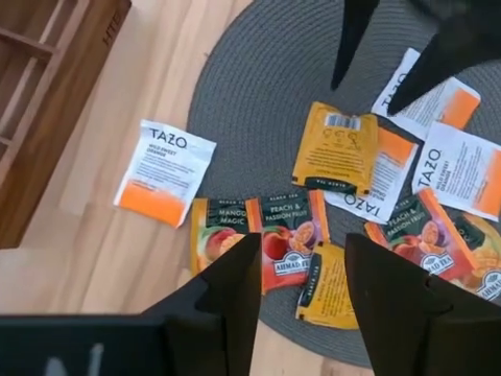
Question: If you guide a person sharing the camera's view toward the yellow sachet seen at column 335, row 163 by clock directions, with 12 straight ahead, is it closer to 9 o'clock or 3 o'clock?
Answer: 3 o'clock

Question: If the gripper was sweeping leftward in the camera view to line up with the yellow sachet seen at column 335, row 163 and stopped now, which describes its error, overshot or stopped short?
Answer: overshot

